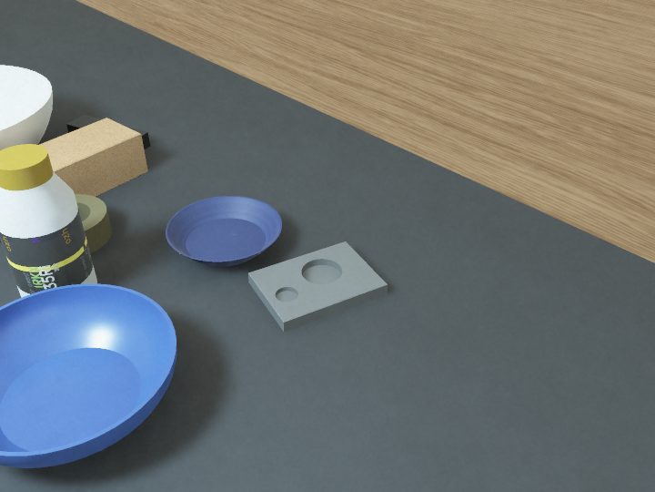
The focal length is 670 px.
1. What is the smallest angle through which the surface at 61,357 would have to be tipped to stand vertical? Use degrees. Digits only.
89
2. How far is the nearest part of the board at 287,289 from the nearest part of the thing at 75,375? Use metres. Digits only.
0.067
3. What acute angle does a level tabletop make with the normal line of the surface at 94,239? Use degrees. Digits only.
0
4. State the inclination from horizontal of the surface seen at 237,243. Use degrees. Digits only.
0
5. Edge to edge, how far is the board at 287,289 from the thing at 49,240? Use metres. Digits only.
0.098
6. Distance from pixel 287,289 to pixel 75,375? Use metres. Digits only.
0.133
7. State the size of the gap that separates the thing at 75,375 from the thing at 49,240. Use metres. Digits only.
0.019
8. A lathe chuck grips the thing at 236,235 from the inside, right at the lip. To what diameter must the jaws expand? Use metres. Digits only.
0.077
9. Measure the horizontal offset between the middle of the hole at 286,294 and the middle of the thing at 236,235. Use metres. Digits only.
0.078
